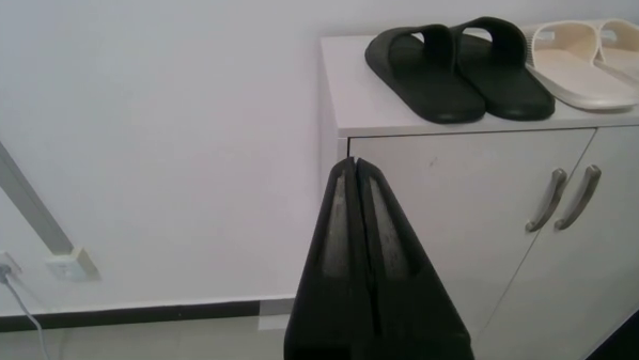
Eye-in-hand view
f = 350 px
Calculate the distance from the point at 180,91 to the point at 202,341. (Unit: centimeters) They're about 50.6 cm apart.
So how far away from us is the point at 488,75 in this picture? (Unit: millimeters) About 278 mm from the camera.
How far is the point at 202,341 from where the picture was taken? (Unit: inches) Close to 27.2 in.
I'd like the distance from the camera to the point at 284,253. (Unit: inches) Roughly 24.7 in.
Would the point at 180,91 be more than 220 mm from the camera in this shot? yes
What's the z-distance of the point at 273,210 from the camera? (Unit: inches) Close to 22.0 in.
